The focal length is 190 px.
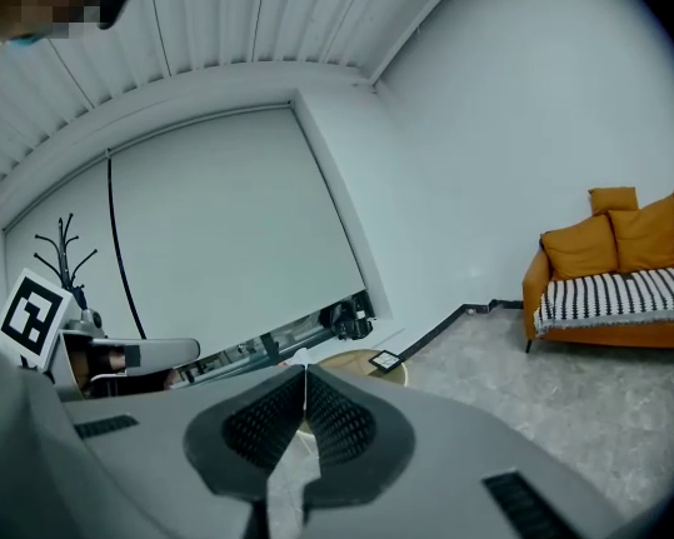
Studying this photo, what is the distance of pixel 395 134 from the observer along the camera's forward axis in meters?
1.73

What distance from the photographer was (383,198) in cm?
152.5

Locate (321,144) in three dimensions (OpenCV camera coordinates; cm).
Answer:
(-10.1, -103.9, 140.8)

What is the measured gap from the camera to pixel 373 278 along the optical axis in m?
1.50

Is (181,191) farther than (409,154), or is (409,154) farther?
(409,154)

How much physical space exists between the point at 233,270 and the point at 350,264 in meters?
0.91

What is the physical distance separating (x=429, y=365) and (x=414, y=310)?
45.9 cm

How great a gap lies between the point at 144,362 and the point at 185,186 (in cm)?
152.3

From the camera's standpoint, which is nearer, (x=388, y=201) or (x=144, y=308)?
(x=144, y=308)

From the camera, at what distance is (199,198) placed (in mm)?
1112

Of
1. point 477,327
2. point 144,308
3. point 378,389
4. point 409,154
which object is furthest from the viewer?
point 409,154

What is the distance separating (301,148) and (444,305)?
6.476ft

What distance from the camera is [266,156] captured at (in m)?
1.36

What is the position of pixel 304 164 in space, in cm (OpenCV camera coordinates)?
(-26.2, -90.9, 149.6)

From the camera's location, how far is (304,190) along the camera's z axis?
1.47 m

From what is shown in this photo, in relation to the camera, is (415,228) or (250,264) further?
(415,228)

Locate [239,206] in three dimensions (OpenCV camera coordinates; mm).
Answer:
(-702, -466, 1231)

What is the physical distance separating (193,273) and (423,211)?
1979mm

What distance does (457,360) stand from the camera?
124.7 centimetres

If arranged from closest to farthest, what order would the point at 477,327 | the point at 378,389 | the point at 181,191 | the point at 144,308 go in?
1. the point at 378,389
2. the point at 144,308
3. the point at 181,191
4. the point at 477,327

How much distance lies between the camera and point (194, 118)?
1086 millimetres

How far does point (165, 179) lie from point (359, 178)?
152.3 cm

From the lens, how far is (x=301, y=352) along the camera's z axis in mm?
1216
